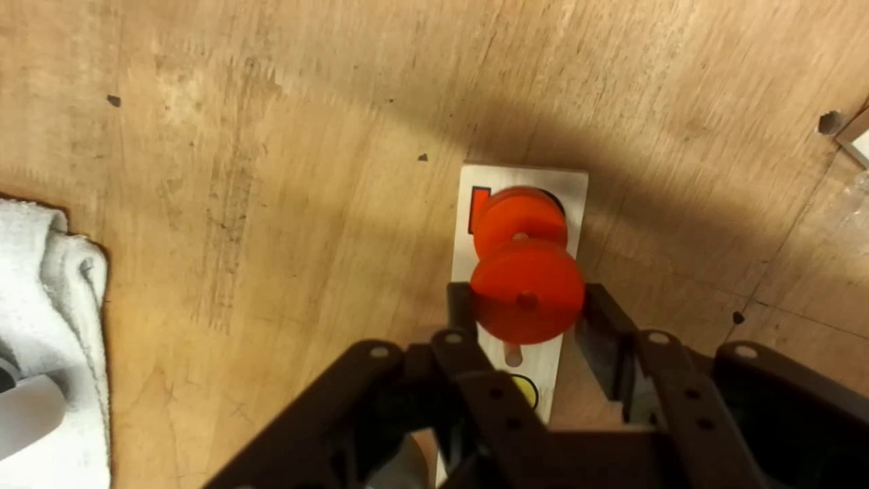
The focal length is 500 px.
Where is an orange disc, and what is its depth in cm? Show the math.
Position in the image: (526, 280)
Edges: (521, 240), (535, 343)
Apparent size = √((535 − 521)² + (343 − 240)²) = 104 px
Physical size ≈ 3.5 cm
Depth = focal length × physical size / apparent size = 500 × 3.5 / 104 = 16.8 cm
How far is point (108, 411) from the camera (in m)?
0.280
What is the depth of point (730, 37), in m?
0.195
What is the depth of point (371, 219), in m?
0.232
